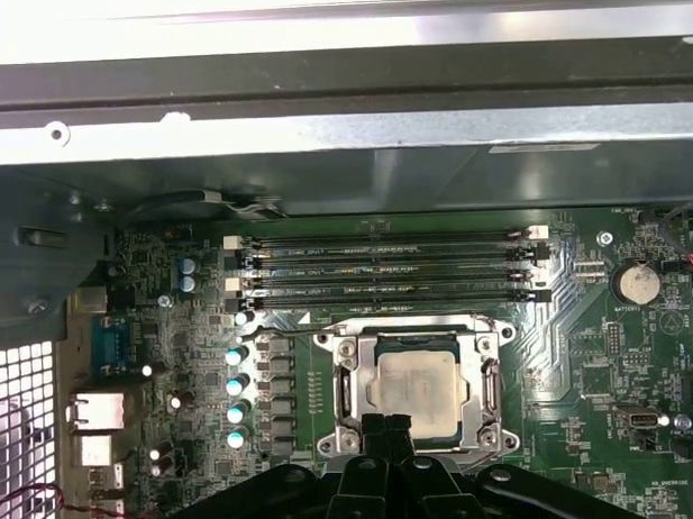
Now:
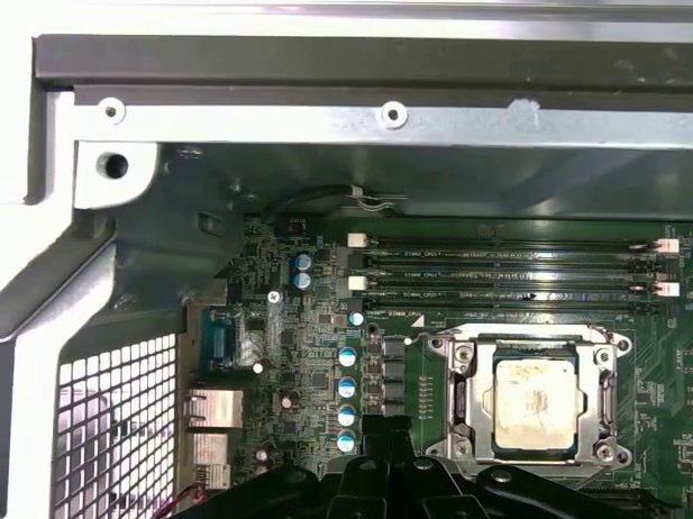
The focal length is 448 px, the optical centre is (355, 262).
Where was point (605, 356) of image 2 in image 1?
[487, 344]
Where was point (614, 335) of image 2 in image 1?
[497, 323]
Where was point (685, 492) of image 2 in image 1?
[574, 473]
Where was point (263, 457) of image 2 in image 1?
[155, 457]
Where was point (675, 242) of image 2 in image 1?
[545, 228]
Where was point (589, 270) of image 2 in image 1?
[469, 260]
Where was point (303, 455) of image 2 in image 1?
[200, 453]
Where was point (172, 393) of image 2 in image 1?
[49, 399]
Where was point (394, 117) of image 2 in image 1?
[60, 136]
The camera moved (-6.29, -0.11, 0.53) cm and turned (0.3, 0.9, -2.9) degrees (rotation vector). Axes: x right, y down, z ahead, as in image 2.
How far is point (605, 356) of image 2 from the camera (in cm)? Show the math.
Same point in image 1: (487, 344)
Lens distortion: small
Corrected for the turn = (487, 344) rotated by (-0.3, -0.9, 2.9) degrees = (475, 352)
Parallax in x = 475 - 605 = -130 px
Pixels from centre = 475 - 355 = 120 px
Depth = (focal length * move right - pixels from centre * move ahead) / parallax = (448 * (-6.29) - 120 * 0.53) / (-130) = (-2817.92 - 63.6) / (-130) = -2881.52 / (-130) = 22.2 cm
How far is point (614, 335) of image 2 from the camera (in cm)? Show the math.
Same point in image 1: (497, 323)
Lens distortion: small
Corrected for the turn = (497, 323) rotated by (-0.3, -0.9, 2.9) degrees = (486, 332)
Parallax in x = 486 - 614 = -128 px
Pixels from centre = 486 - 355 = 131 px
Depth = (focal length * move right - pixels from centre * move ahead) / parallax = (448 * (-6.29) - 131 * 0.53) / (-128) = (-2817.92 - 69.43) / (-128) = -2887.35 / (-128) = 22.6 cm
